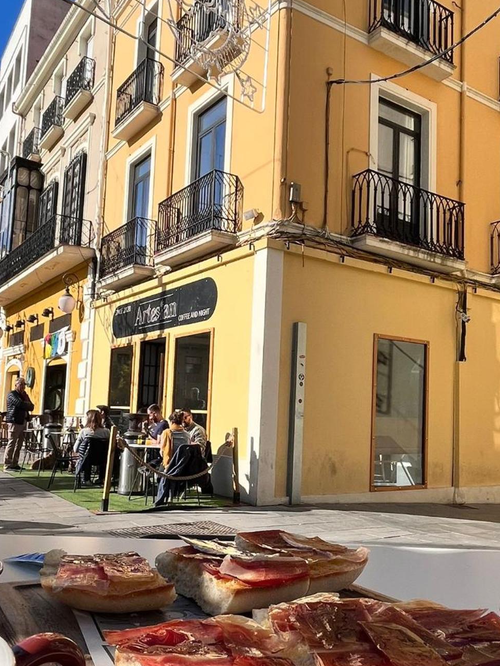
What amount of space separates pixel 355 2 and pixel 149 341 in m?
6.71

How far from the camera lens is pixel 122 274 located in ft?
39.9

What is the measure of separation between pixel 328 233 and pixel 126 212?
18.9 feet

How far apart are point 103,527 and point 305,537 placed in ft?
18.0

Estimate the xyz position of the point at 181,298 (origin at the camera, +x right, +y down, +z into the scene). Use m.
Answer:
(-1.17, -0.59, 10.95)

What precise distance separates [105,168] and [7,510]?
9375 mm

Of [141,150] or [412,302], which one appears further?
[141,150]

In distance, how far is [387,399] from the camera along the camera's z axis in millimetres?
9796

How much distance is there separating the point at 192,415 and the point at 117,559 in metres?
9.56

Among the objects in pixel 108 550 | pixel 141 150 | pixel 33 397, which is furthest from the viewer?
pixel 33 397

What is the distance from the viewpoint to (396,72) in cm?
1050

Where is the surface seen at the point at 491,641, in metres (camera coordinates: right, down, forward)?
(0.28, 0.35, 0.72)

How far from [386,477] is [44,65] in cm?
1628

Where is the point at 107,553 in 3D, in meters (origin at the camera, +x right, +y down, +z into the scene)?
(-0.28, 0.43, 1.23)

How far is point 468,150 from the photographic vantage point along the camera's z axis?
11.2 meters

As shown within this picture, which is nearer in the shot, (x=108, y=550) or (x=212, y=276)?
(x=108, y=550)

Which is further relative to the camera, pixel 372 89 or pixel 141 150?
pixel 141 150

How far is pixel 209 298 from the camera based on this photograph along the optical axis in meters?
10.1

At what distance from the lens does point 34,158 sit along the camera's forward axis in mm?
19778

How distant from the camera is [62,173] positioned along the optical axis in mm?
17416

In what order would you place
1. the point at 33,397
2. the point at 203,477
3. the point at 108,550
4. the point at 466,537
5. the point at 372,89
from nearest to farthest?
the point at 108,550 → the point at 466,537 → the point at 203,477 → the point at 372,89 → the point at 33,397

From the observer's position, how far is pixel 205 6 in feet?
29.2

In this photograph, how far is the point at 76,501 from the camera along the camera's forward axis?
8078mm
